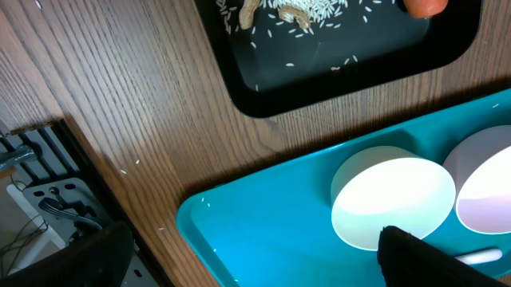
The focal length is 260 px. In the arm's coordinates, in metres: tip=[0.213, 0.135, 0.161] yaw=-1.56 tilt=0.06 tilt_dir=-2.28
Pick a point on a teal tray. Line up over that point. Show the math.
Teal tray: at (254, 223)
Spot straight below the gripper: (248, 102)
Offset right in the picture ≈ 0.007 m
Offset up in the picture ≈ -0.167 m
Picture right, in the arm's axes = (cos(yaw), sin(yaw)) = (cos(-1.56), sin(-1.56)) = (0.011, -1.000)
Picture up, in the arm's axes = (-sin(yaw), cos(yaw)) = (1.000, 0.011)
Move = offset right · picture right + offset up · picture up = 0.007 · (0.011, -1.000) + (-0.167) · (1.000, 0.011) = (-0.167, -0.009) m
Goal = tip + move = (0.213, 0.135) + (-0.167, -0.009) = (0.046, 0.126) m
Distance to move = √((-0.167)² + (-0.009)²) = 0.167 m
Lined up already (within 0.02 m)? 0.167 ≥ 0.02, so no
